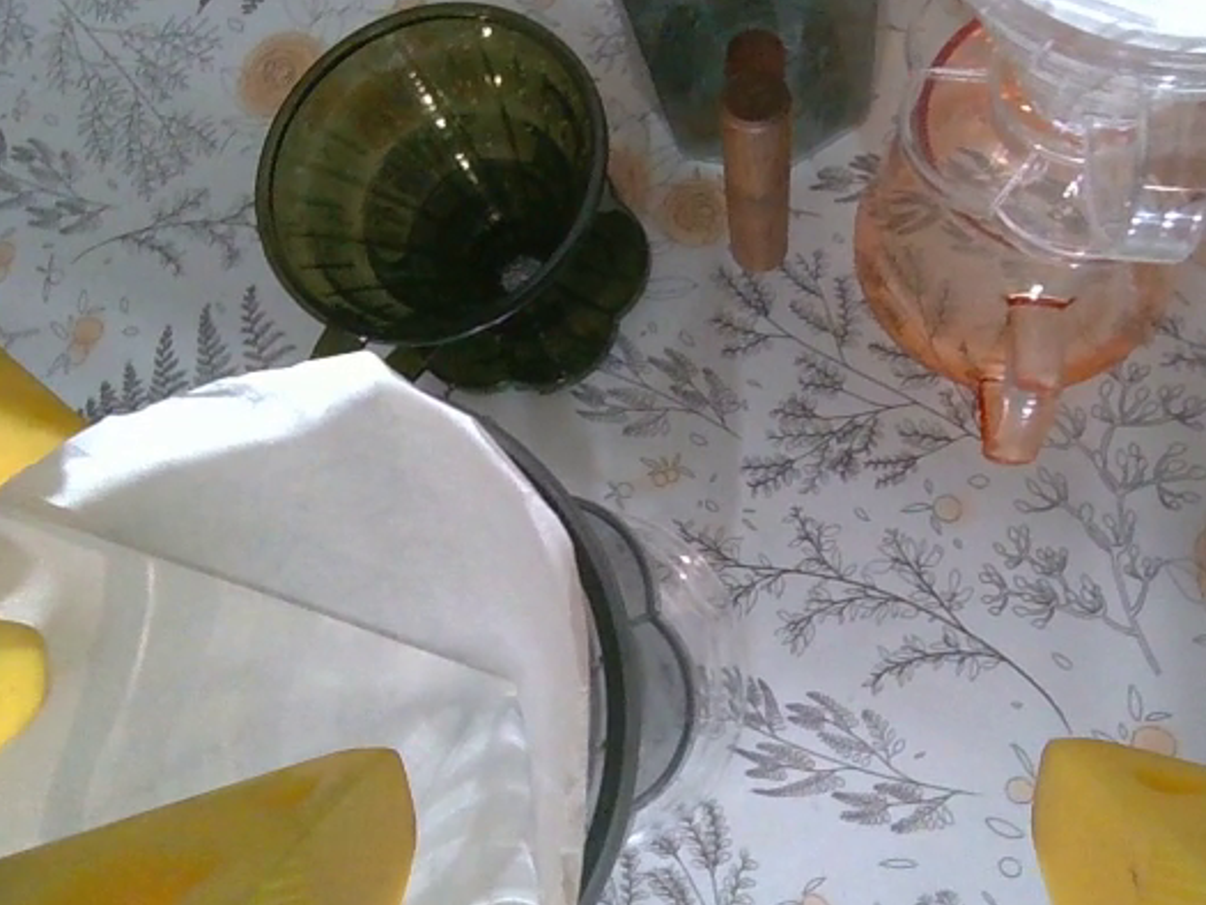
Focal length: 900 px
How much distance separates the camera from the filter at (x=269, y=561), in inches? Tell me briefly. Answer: The camera is separated from the filter at (x=269, y=561) by 5.8 inches.
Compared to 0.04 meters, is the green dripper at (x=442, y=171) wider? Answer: yes
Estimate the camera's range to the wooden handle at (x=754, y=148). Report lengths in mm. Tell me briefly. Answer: The camera sees the wooden handle at (x=754, y=148) at a depth of 238 millimeters.
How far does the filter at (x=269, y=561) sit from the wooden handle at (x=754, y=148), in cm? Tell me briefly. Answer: The distance from the wooden handle at (x=754, y=148) to the filter at (x=269, y=561) is 15.8 centimeters.
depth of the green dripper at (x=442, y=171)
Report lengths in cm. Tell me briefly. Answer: In camera coordinates, the green dripper at (x=442, y=171) has a depth of 30.2 centimeters.
